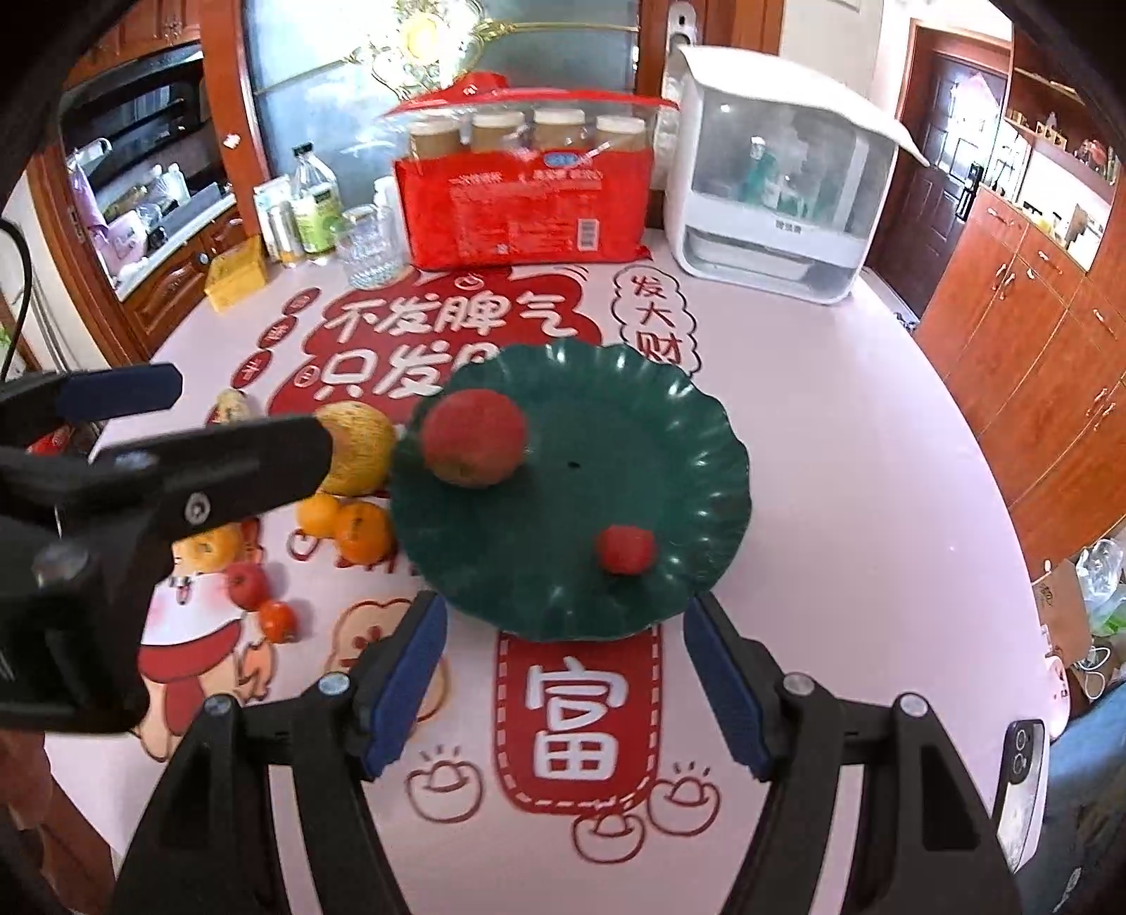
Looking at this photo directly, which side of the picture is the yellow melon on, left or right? left
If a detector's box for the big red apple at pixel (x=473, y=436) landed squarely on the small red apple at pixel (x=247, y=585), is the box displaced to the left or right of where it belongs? left
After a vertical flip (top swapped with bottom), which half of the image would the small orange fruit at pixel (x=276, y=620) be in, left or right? left
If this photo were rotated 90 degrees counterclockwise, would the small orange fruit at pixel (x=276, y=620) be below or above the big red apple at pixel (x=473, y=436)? below
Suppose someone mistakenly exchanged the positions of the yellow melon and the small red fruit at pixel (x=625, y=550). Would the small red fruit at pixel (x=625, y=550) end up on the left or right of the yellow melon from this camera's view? left
